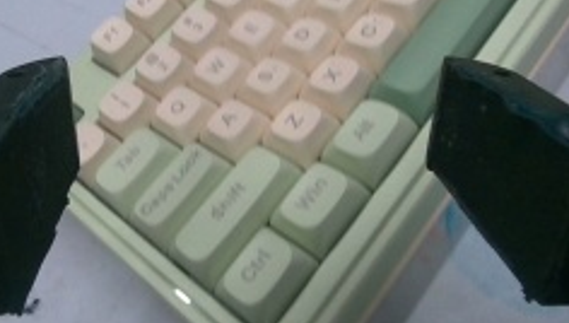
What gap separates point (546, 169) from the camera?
8.8 centimetres

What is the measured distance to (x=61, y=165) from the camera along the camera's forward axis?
100 millimetres

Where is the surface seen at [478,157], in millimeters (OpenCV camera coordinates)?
(37, -1, 105)

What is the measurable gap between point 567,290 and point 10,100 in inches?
3.82

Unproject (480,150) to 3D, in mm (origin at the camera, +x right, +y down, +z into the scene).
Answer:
(37, -2, 105)

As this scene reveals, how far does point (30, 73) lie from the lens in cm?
9.5

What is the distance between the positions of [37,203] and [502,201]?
8.3cm

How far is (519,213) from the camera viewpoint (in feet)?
0.311

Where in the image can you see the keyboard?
(295, 78)

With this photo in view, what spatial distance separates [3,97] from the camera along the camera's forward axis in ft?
0.283

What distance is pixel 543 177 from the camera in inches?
3.49

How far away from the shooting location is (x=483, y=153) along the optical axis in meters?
0.103

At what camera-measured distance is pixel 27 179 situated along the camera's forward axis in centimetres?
8.5
